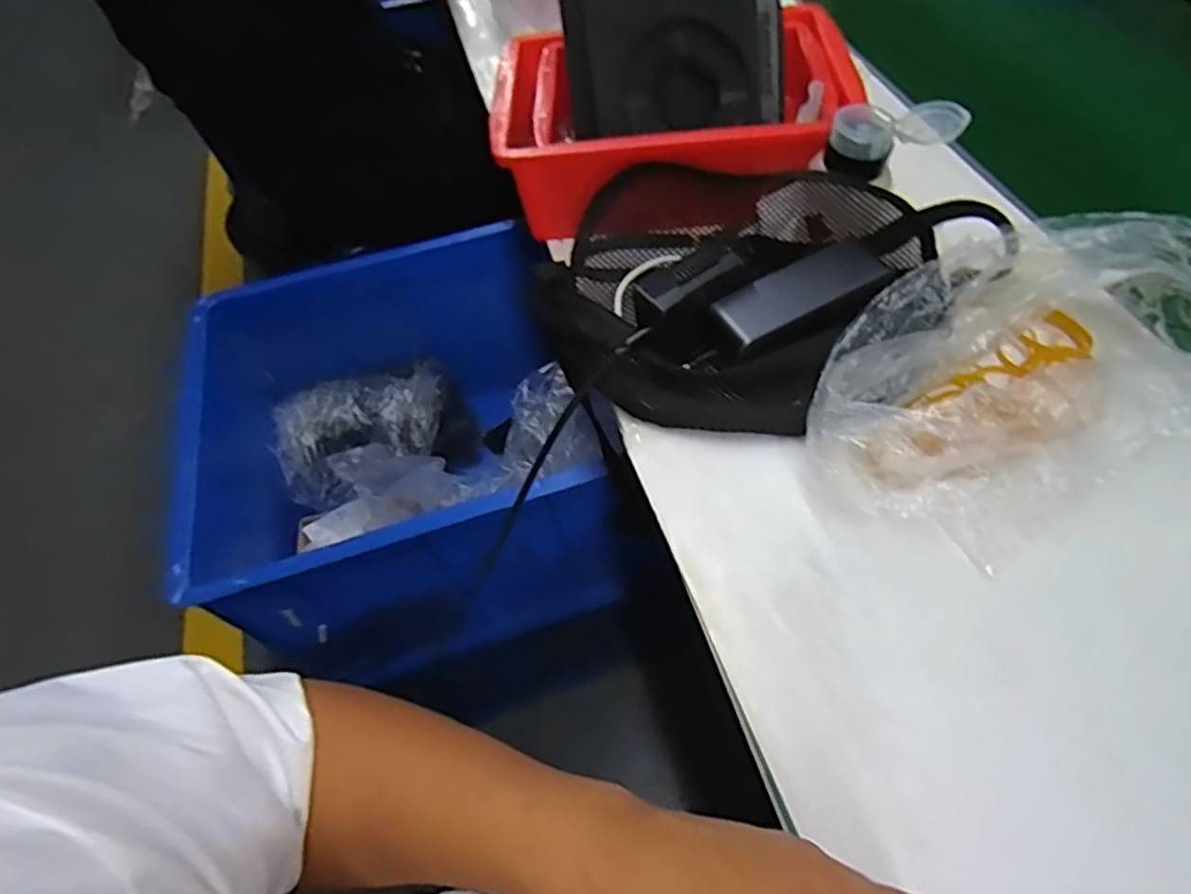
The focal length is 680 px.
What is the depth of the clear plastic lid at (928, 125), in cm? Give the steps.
Edge pixels: (894, 125), (972, 120)
True size ≈ 5.3 cm
Size in the image = √((972 − 894)² + (125 − 120)²) = 78 px
Distance = focal length × true size ÷ size in the image = 680 × 5.3 ÷ 78 = 46.2 cm
